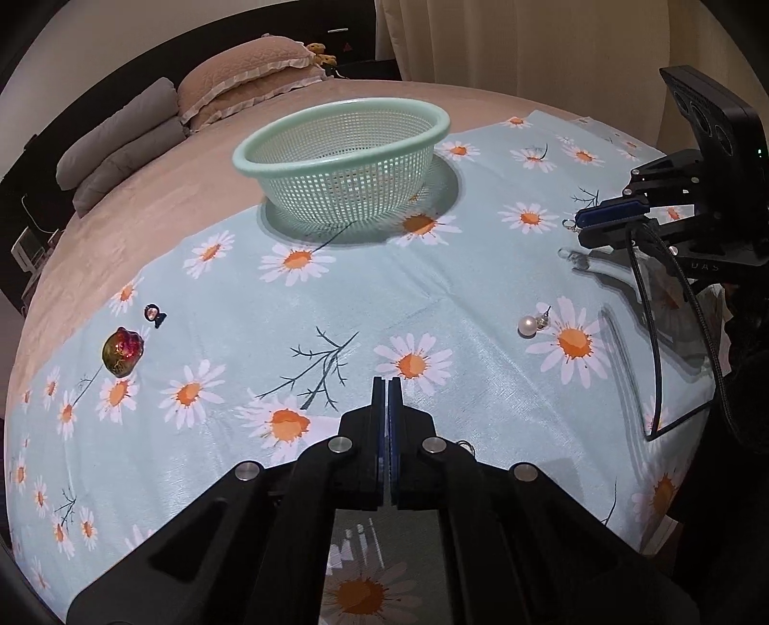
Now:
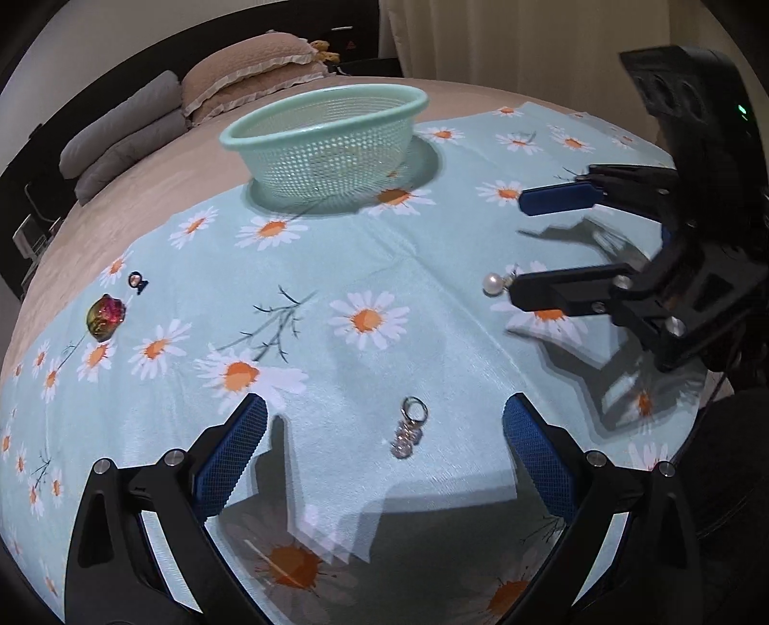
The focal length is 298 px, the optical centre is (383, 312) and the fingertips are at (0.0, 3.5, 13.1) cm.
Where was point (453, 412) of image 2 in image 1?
[498, 452]
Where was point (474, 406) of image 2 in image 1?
[517, 446]
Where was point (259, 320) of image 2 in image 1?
[299, 365]
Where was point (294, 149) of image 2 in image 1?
[317, 176]
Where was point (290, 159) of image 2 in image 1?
[311, 185]
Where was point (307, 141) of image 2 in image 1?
[331, 169]
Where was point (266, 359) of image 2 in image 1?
[314, 407]
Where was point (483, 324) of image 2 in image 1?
[520, 367]
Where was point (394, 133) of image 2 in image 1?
[419, 158]
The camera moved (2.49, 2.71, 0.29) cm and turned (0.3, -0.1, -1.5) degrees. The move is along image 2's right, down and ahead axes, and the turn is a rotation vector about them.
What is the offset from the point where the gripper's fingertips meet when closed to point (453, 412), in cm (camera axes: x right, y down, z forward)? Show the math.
In image 1: (498, 452)
Lens distortion: too large to triangulate
Depth by eye: about 12.7 cm
Right of the camera: about 3.2 cm
Down from the camera: about 4.5 cm
From the fingertips = (right, down, depth) - fingertips = (3.2, 4.5, 12.7) - (0.0, 3.5, 13.1) = (3.2, 1.0, -0.4) cm
Would closing now pinch that exact spot? maybe
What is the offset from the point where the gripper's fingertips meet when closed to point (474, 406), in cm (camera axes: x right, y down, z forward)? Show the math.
In image 1: (517, 446)
Lens distortion: too large to triangulate
Depth by eye: about 12.8 cm
Right of the camera: about 4.2 cm
Down from the camera: about 4.3 cm
From the fingertips = (right, down, depth) - fingertips = (4.2, 4.3, 12.8) - (0.0, 3.5, 13.1) = (4.2, 0.8, -0.3) cm
Would closing now pinch that exact spot? maybe
